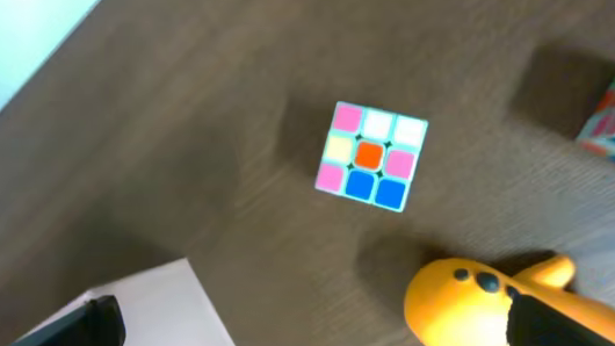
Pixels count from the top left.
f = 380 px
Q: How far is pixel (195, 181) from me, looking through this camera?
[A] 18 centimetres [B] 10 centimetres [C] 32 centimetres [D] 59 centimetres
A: [C] 32 centimetres
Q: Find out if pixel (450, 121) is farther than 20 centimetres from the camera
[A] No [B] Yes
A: [B] Yes
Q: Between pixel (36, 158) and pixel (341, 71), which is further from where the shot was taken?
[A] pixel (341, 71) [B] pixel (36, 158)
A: [B] pixel (36, 158)
